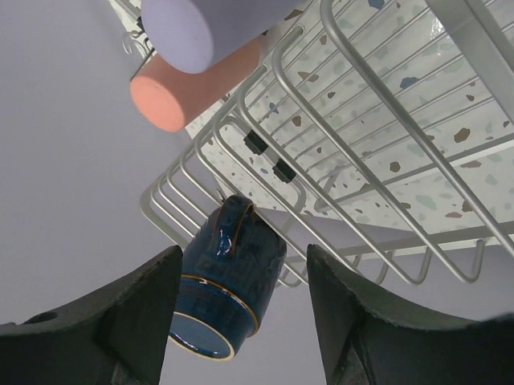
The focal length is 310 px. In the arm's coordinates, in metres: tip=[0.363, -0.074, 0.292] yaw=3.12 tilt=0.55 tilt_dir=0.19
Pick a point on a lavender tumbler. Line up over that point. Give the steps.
Lavender tumbler: pixel (193, 34)
Spot straight below the gripper: (405, 15)
Gap right in the image ≈ -0.104 m
Gap up in the image ≈ 0.029 m (measured parallel to the ground, though from here the point appears below the landing spot)
Image right, in the arm's axes = (cos(yaw), sin(yaw)) = (cos(3.12), sin(3.12)) = (-1.000, 0.022)
Image up, in the arm's axes = (-sin(yaw), cos(yaw)) = (-0.022, -1.000)
Move = gap right × image right + gap up × image up = -0.104 × (-1.000, 0.022) + 0.029 × (-0.022, -1.000) = (0.103, -0.031) m
Goal = tip + move = (0.363, -0.074) + (0.103, -0.031) = (0.466, -0.105) m
Distance to move = √(0.103² + (-0.031)²) = 0.108 m
Lined up before the move (within 0.02 m)? 0.108 ≥ 0.02, so no
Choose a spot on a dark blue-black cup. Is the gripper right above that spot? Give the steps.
Dark blue-black cup: pixel (233, 262)
Spot straight below the gripper: (405, 15)
Gap right in the image ≈ -0.009 m
Gap up in the image ≈ -0.032 m
Image right, in the arm's axes = (cos(yaw), sin(yaw)) = (cos(3.12), sin(3.12)) = (-1.000, 0.022)
Image up, in the arm's axes = (-sin(yaw), cos(yaw)) = (-0.022, -1.000)
Move = gap right × image right + gap up × image up = -0.009 × (-1.000, 0.022) + (-0.032) × (-0.022, -1.000) = (0.010, 0.032) m
Goal = tip + move = (0.363, -0.074) + (0.010, 0.032) = (0.373, -0.042) m
Distance to move = √(0.010² + 0.032²) = 0.034 m
Lined up (within 0.02 m)? 0.034 ≥ 0.02, so no
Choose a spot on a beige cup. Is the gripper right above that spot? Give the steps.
Beige cup: pixel (170, 96)
Spot straight below the gripper: (405, 15)
Gap right in the image ≈ -0.141 m
Gap up in the image ≈ -0.035 m
Image right, in the arm's axes = (cos(yaw), sin(yaw)) = (cos(3.12), sin(3.12)) = (-1.000, 0.022)
Image up, in the arm's axes = (-sin(yaw), cos(yaw)) = (-0.022, -1.000)
Move = gap right × image right + gap up × image up = -0.141 × (-1.000, 0.022) + (-0.035) × (-0.022, -1.000) = (0.142, 0.032) m
Goal = tip + move = (0.363, -0.074) + (0.142, 0.032) = (0.505, -0.042) m
Distance to move = √(0.142² + 0.032²) = 0.146 m
Lined up (within 0.02 m)? 0.146 ≥ 0.02, so no
